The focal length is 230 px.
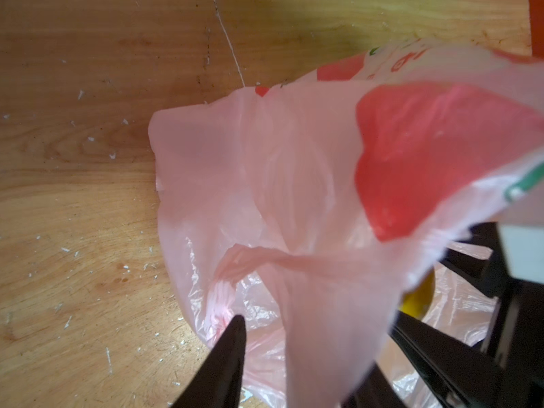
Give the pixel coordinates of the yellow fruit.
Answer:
(416,300)

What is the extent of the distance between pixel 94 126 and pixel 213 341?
188 mm

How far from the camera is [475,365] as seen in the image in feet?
0.343

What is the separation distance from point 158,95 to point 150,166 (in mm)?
57

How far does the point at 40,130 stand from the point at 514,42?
659 mm

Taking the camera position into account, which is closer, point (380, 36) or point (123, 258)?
point (123, 258)

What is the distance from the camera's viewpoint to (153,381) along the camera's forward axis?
216 mm

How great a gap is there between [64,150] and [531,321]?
12.08 inches

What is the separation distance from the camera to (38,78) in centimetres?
17.7

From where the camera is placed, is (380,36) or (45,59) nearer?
(45,59)

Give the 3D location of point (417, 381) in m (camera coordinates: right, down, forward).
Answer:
(0.128, 0.145, 0.196)

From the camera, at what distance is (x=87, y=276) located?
0.640ft

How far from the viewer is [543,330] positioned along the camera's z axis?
100 mm

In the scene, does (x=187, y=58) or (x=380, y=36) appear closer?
(x=187, y=58)

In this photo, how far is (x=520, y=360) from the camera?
9.7cm

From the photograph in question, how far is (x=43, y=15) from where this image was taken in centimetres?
17.5

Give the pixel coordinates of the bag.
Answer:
(292, 169)

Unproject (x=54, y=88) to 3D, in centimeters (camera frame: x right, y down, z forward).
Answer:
(-16.1, -8.1, 18.0)

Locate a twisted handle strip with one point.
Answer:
[239,257]

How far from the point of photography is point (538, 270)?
0.073 m
